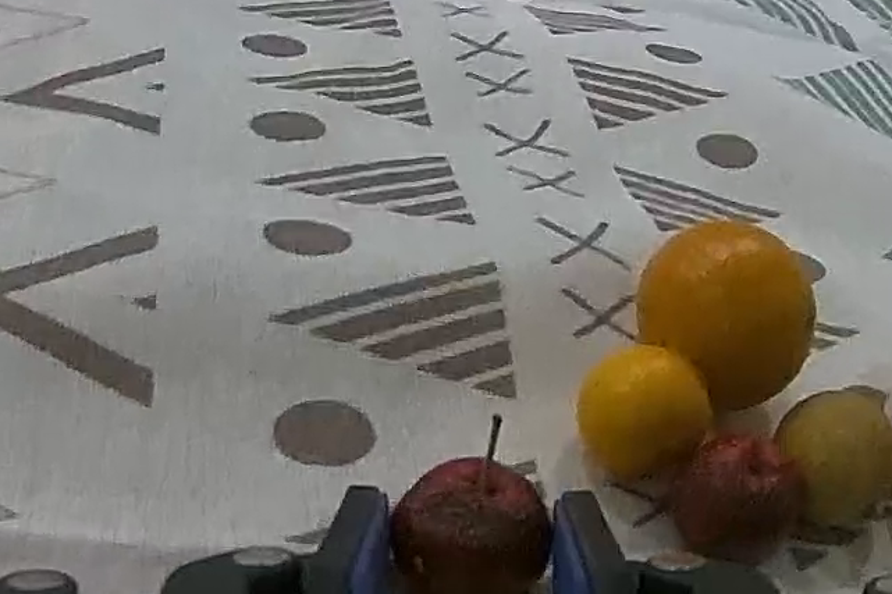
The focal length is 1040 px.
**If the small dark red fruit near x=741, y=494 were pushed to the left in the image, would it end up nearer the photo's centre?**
Yes.

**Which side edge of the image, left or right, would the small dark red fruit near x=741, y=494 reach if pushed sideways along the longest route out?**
Left.

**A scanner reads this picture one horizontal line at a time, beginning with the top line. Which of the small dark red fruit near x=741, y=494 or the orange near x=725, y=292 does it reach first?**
The orange.

